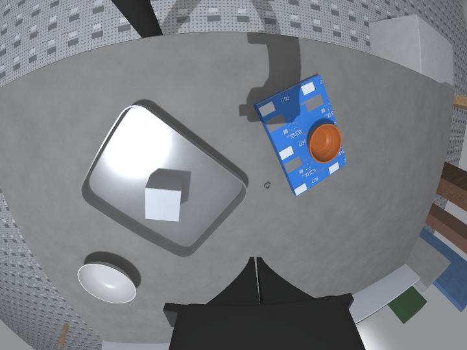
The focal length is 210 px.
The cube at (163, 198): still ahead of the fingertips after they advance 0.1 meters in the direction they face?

Yes

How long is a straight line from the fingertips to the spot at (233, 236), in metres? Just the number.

0.354

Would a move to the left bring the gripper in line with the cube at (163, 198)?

Yes

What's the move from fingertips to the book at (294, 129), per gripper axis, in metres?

right: 0.100 / up: 0.052 / forward: 0.288

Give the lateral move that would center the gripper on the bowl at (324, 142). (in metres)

right: 0.173

